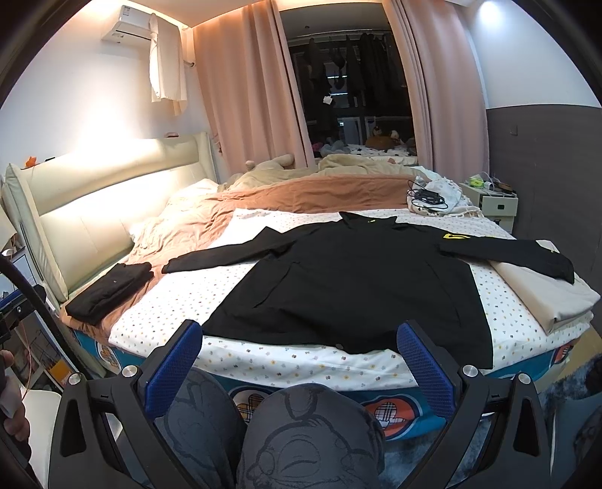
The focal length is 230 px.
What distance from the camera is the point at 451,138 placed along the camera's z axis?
1.43 metres

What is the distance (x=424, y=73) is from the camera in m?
1.23

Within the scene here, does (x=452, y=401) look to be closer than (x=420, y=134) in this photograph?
Yes

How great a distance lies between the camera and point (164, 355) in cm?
8.1

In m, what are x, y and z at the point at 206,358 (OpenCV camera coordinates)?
(-0.158, 0.182, 0.347)

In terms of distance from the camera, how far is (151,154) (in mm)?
1134

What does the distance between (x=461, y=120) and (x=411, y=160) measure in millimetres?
611

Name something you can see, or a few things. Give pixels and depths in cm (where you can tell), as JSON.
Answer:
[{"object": "large black long-sleeved jacket", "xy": [350, 285]}, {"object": "dotted-sheet bed", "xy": [240, 360], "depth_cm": 33.5}]

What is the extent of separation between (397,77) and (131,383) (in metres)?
2.43

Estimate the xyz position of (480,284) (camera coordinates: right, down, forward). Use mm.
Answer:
(379, 68, 379)

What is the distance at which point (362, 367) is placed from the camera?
11.63 inches

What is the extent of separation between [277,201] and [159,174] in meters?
0.78

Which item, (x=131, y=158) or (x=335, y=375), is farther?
(x=131, y=158)

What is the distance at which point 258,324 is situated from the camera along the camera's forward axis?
0.38 meters

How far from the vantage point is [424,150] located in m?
1.49

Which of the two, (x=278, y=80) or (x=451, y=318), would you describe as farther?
(x=278, y=80)

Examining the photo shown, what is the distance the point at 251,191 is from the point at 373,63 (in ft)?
5.74

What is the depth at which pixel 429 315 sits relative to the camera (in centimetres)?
32.7
